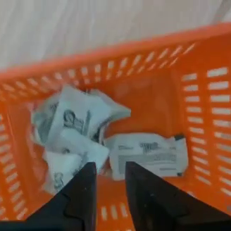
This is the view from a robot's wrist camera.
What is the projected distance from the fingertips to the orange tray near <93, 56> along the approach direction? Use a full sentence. Only counting the approach direction, the orange tray near <93, 56> is forward of the fingertip plane by 0.6 inches.
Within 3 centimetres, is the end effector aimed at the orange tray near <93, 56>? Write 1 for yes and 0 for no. 0
